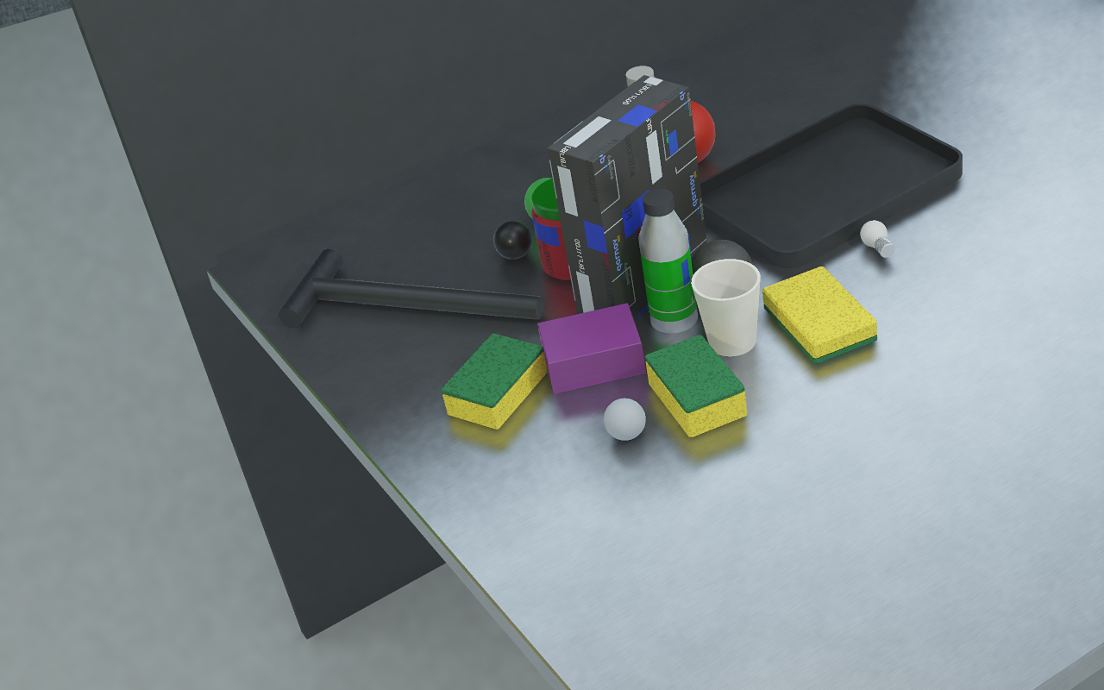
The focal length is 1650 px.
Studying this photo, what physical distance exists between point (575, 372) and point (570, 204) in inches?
6.51

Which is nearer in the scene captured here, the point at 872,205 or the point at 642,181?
the point at 642,181

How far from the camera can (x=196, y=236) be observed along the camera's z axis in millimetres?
2055

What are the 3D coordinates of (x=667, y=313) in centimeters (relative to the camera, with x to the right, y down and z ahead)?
(11.7, -3.2, 166.9)

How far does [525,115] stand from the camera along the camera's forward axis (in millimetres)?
2237

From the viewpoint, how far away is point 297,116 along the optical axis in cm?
205.0

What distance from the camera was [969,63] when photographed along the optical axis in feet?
6.581

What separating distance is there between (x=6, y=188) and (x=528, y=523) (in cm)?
255.8

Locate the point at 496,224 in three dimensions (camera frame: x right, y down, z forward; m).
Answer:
(-0.064, -0.138, 1.889)

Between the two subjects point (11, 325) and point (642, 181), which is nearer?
point (642, 181)

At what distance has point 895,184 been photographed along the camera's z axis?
1.825 metres

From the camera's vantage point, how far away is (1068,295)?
1635mm

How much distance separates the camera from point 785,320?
164.5cm

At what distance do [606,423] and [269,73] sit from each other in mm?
721

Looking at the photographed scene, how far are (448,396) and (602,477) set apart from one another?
185mm

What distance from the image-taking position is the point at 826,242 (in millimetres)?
1743

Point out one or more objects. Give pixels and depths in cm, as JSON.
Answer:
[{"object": "sponge", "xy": [819, 315], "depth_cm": 163.0}, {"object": "tray", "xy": [827, 184], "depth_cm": 184.6}]

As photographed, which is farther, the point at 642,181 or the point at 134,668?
the point at 134,668
